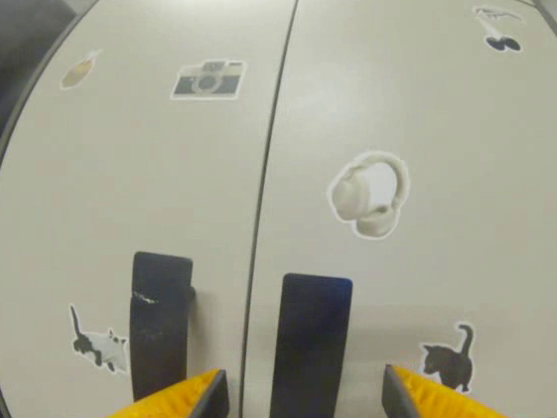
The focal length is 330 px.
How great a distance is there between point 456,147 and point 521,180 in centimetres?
6.1

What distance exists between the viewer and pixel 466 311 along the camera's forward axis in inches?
6.68

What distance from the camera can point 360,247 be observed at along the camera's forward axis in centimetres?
18.6

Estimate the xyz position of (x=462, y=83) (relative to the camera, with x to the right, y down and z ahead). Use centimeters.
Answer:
(14.6, -12.2, 21.2)

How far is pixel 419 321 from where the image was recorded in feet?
0.56

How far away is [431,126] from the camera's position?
20.6 cm

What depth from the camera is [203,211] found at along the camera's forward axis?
0.667ft

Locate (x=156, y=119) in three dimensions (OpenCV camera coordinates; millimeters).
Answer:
(-94, -79, 223)

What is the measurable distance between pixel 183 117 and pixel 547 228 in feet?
0.95

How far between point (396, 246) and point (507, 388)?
155 millimetres

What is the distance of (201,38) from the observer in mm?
244

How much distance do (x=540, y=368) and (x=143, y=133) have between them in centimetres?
36.9

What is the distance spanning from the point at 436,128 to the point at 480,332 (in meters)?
0.17

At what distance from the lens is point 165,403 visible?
101mm

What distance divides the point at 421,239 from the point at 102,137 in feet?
0.82

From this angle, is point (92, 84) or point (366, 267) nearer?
point (366, 267)

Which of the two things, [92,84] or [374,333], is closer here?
[374,333]

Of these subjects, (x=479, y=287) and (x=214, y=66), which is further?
(x=214, y=66)

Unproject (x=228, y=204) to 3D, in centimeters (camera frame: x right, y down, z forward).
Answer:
(-3.2, -0.4, 20.3)

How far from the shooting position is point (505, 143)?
0.20 m

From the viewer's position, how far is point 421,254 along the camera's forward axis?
182mm
